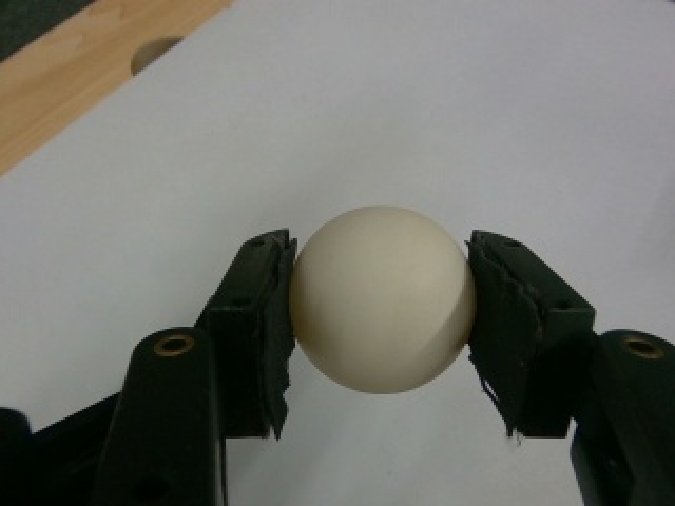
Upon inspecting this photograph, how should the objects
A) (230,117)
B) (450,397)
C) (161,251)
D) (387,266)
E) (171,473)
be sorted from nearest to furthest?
(171,473), (387,266), (450,397), (161,251), (230,117)

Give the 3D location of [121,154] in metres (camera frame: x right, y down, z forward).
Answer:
(-0.117, -0.053, 0.247)

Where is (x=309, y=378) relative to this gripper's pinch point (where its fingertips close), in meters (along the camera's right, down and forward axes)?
(-0.022, 0.047, 0.086)

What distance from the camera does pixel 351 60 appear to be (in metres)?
0.288

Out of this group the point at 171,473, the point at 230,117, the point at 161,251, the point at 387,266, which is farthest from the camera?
the point at 230,117

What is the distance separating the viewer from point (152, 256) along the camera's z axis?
8.70 inches

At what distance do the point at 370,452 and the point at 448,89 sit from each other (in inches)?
8.32

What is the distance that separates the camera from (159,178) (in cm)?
24.1

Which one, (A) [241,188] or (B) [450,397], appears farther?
(A) [241,188]

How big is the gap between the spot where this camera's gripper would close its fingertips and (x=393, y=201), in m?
0.134

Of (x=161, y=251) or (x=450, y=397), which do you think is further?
(x=161, y=251)

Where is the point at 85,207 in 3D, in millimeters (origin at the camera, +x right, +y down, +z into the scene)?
(-128, -23, 232)

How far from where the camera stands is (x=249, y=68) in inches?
11.04

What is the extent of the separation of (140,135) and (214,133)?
0.132 ft

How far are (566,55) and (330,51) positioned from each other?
15.5 centimetres

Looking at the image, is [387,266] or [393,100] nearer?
[387,266]

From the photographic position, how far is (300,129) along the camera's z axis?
0.261 m

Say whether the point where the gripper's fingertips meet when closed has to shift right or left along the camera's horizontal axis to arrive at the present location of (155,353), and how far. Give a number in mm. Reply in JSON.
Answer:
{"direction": "left", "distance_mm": 38}

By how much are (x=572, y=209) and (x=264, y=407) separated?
0.222 meters

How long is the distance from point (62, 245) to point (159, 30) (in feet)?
0.605

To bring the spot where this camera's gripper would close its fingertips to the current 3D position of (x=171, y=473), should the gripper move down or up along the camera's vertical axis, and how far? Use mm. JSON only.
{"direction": "down", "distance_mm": 17}

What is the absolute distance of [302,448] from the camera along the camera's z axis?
0.186 metres

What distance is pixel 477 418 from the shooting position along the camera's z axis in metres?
0.195

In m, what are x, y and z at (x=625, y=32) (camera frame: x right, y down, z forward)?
(0.198, -0.152, 0.312)

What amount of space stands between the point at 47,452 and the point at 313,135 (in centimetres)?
21.8

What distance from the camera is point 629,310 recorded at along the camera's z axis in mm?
221

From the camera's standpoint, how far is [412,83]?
281mm
